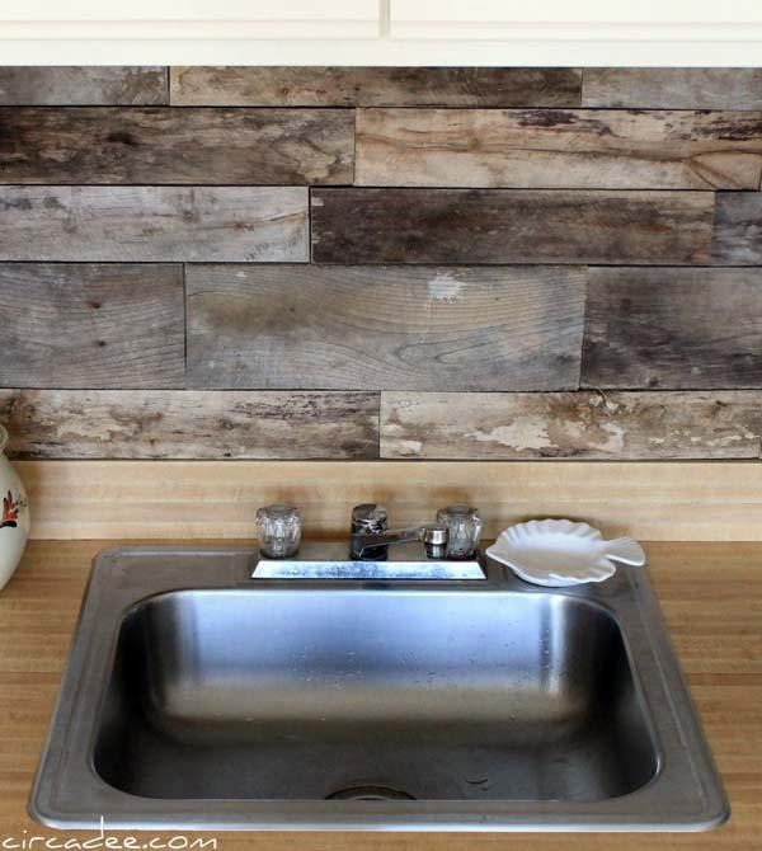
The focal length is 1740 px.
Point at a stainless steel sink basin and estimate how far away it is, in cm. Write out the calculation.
Pixel: (371, 703)
Edge pixels: (61, 692), (696, 723)
Size in the image = √((696 − 61)² + (723 − 692)²) = 636 px
Physical size ≈ 68.9 cm
Distance from the camera = focal length × physical size ÷ size in the image = 1740 × 68.9 ÷ 636 = 188.5 cm
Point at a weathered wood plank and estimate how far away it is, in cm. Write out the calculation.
Pixel: (372, 85)
Edge pixels: (170, 85), (578, 89)
Size in the image = √((578 − 170)² + (89 − 85)²) = 408 px
Physical size ≈ 44.6 cm
Distance from the camera = focal length × physical size ÷ size in the image = 1740 × 44.6 ÷ 408 = 190.2 cm
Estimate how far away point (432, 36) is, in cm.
160.6
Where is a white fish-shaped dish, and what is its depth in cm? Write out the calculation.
Pixel: (563, 553)
Edge pixels: (488, 549), (644, 556)
Size in the image = √((644 − 488)² + (556 − 549)²) = 156 px
Physical size ≈ 17.6 cm
Distance from the camera = focal length × physical size ÷ size in the image = 1740 × 17.6 ÷ 156 = 196.3 cm
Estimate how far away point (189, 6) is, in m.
1.60
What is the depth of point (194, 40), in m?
1.62
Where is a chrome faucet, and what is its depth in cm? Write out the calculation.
Pixel: (382, 536)
Edge pixels: (351, 531), (446, 541)
Size in the image = √((446 − 351)² + (541 − 531)²) = 96 px
Physical size ≈ 10.6 cm
Distance from the camera = focal length × physical size ÷ size in the image = 1740 × 10.6 ÷ 96 = 192.1 cm
